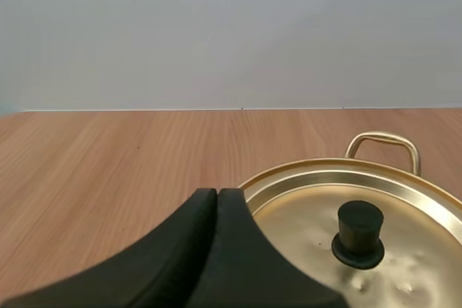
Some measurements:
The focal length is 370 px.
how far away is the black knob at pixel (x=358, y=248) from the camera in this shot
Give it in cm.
18.8 cm
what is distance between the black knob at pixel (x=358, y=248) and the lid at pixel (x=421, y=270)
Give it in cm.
3.8 cm
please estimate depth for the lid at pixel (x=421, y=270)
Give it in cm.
19.3 cm
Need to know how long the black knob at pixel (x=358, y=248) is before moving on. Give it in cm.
3.4 cm
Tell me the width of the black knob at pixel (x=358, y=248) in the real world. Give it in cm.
2.1 cm
